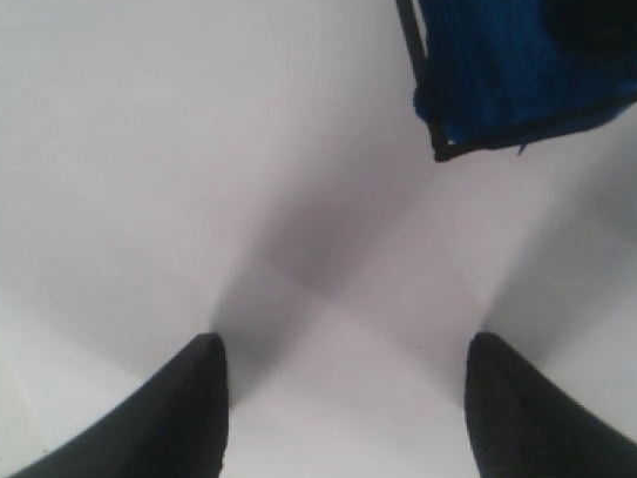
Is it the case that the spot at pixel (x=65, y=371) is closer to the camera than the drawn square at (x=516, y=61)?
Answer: No
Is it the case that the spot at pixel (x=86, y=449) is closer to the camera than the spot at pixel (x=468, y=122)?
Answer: Yes
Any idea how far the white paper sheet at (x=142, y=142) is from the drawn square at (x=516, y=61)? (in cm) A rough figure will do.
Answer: 7 centimeters
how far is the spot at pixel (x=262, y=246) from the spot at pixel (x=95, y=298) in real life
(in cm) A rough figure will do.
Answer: 4 centimeters
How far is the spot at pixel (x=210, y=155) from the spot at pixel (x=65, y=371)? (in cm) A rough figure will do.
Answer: 6 centimeters
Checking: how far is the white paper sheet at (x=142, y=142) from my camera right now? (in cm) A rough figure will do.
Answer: 11 centimeters
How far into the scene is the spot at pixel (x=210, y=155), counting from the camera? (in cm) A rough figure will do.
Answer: 11 centimeters
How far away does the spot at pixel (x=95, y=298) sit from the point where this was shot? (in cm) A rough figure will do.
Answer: 12 centimeters
